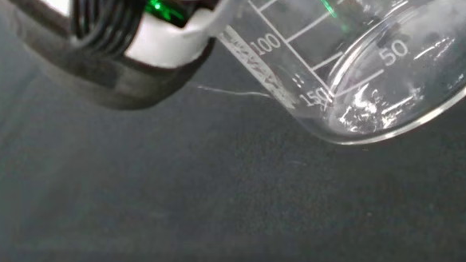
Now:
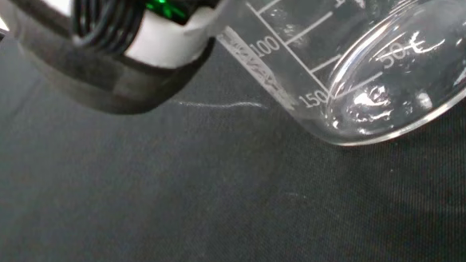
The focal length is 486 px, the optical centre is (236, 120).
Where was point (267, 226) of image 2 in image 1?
[278, 182]
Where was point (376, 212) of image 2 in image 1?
[355, 176]
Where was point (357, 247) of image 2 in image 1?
[341, 197]
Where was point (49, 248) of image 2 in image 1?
[92, 193]
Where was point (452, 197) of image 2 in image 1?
[403, 168]
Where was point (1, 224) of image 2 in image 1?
[37, 173]
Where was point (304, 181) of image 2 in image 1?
[305, 153]
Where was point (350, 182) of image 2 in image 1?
[338, 155]
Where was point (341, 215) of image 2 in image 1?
[332, 177]
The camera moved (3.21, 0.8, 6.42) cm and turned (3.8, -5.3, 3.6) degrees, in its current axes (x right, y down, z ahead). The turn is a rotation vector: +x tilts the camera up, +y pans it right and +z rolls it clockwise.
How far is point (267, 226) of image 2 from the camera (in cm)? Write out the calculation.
Match in image 1: (278, 182)
Lens distortion: small
Without the rotation = (278, 182) rotated by (-3.8, 5.3, -3.6) degrees = (329, 212)
Shift in x = 329 − 267 = 62 px
Pixels from centre = 329 − 236 = 93 px
Depth = (focal length × move right − pixels from centre × move ahead) ÷ shift = (486 × 3.21 − 93 × 6.42) ÷ 62 = (1560.06 − 597.06) ÷ 62 = 963 ÷ 62 = 15.5 cm
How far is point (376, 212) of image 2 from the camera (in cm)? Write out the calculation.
Match in image 1: (355, 176)
Lens distortion: small
Without the rotation = (355, 176) rotated by (-3.8, 5.3, -3.6) degrees = (410, 202)
Shift in x = 410 − 376 = 34 px
Pixels from centre = 410 − 236 = 174 px
Depth = (focal length × move right − pixels from centre × move ahead) ÷ shift = (486 × 3.21 − 174 × 6.42) ÷ 34 = (1560.06 − 1117.08) ÷ 34 = 442.98 ÷ 34 = 13.0 cm
